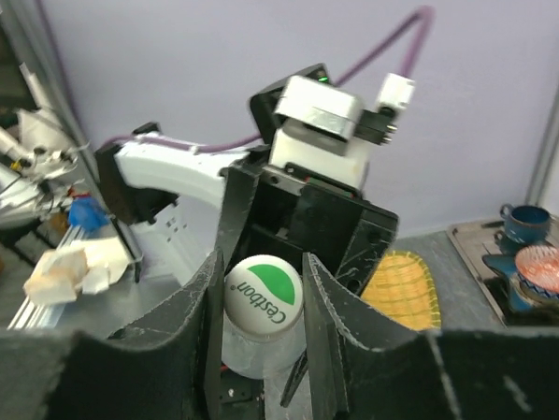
Q1. How far from the camera would you say the spot at pixel 87,166 is in cm?
A1. About 75.4cm.

Q2. Looking at this photo, would you say the spot at pixel 29,261 is nearer to the camera than the spot at pixel 14,294? (yes/no)
A2. Yes.

Q3. Work out whether the spot at pixel 34,44 or the spot at pixel 417,262 is the more distant one.
A3. The spot at pixel 417,262.

Q4. Between the spot at pixel 30,195 and the spot at pixel 451,268, what's closest to the camera?
A4. The spot at pixel 30,195.

